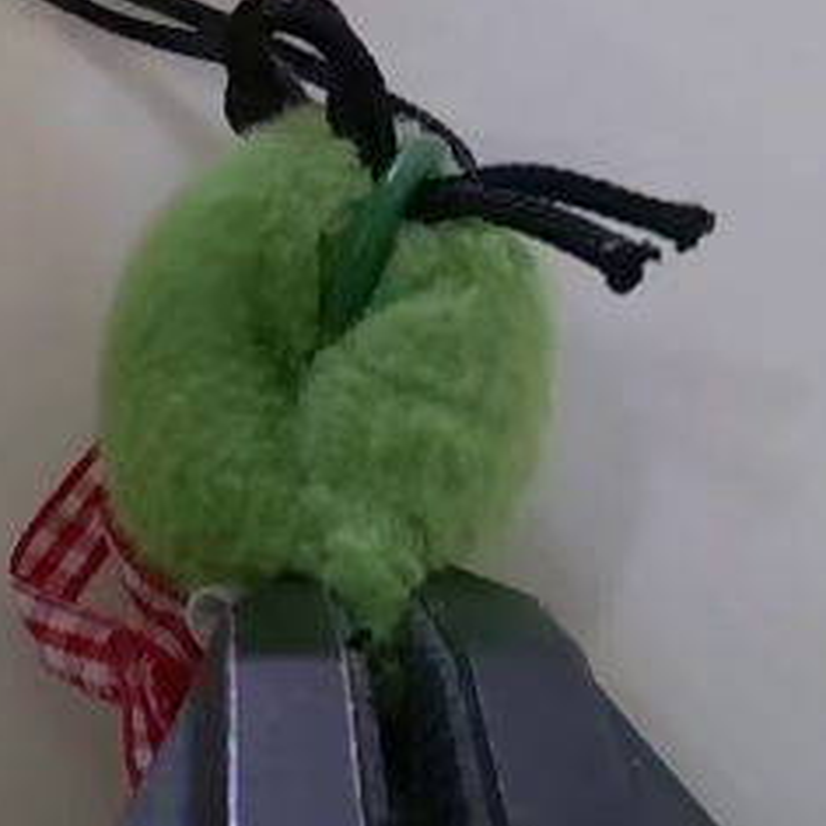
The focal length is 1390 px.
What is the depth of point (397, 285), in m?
0.099
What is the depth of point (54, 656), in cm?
11.1
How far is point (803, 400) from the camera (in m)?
0.117
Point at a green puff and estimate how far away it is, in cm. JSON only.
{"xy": [355, 463], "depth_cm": 9.3}
